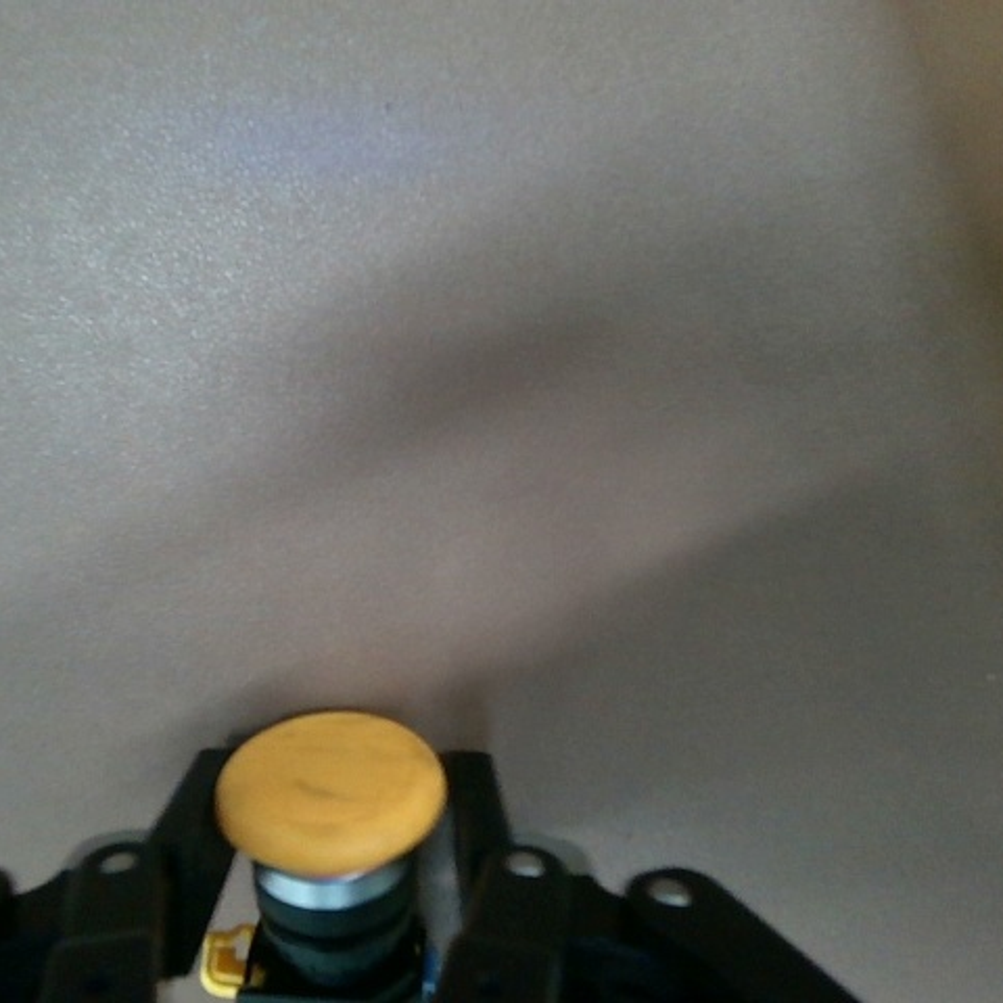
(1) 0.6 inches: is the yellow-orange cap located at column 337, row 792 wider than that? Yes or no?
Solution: yes
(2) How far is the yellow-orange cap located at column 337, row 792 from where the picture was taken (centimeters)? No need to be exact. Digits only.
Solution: 13
